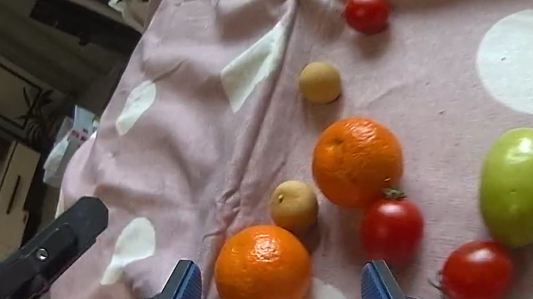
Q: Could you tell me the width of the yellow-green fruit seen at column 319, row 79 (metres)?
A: Looks like 0.025 metres.
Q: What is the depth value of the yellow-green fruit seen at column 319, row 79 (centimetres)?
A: Estimated at 20.3 centimetres.
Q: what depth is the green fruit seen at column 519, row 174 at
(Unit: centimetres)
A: Close to 10.4 centimetres.
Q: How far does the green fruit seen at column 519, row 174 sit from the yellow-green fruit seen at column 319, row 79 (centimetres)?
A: 13.0 centimetres or so.
